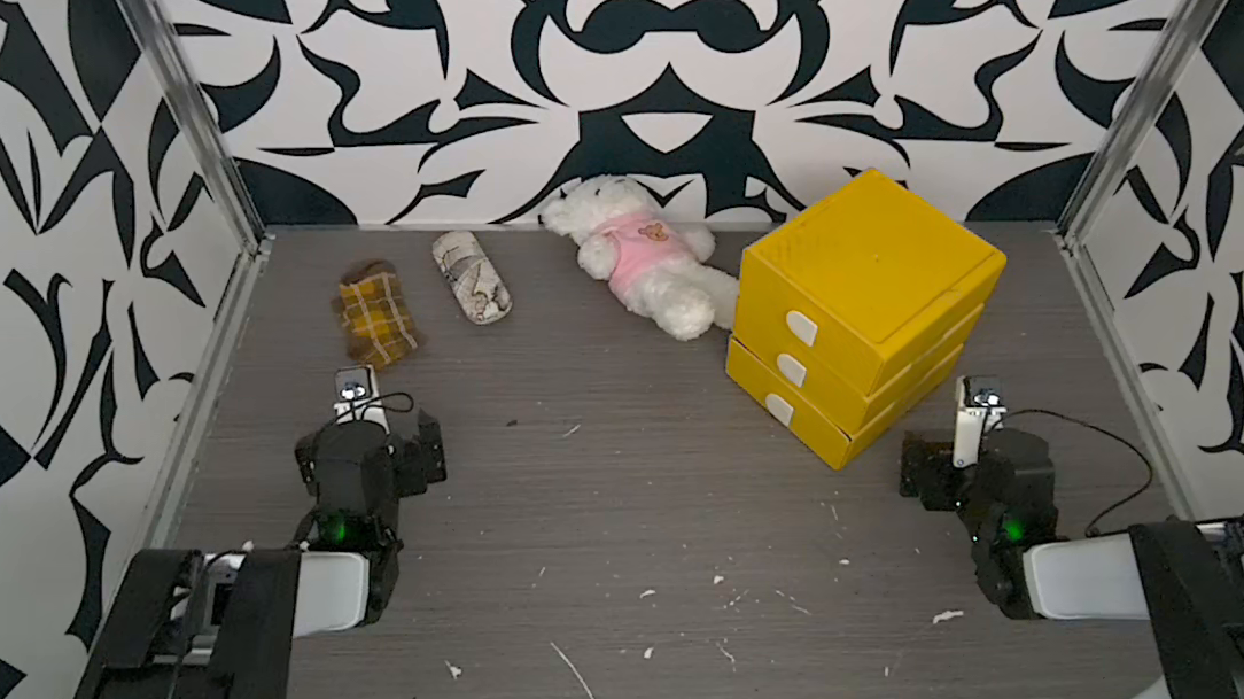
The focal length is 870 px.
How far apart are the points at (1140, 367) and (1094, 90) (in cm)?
36.5
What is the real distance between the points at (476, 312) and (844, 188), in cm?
47.2
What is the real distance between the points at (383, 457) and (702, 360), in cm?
45.5
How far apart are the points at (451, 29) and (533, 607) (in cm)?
66.6
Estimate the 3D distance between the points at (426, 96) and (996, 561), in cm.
83.6
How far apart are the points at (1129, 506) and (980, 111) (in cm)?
59.1
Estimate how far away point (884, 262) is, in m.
0.897
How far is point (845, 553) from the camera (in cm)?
93.1
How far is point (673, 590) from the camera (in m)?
0.904
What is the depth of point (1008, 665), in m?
0.867
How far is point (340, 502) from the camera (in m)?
0.725
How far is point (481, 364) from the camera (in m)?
1.069
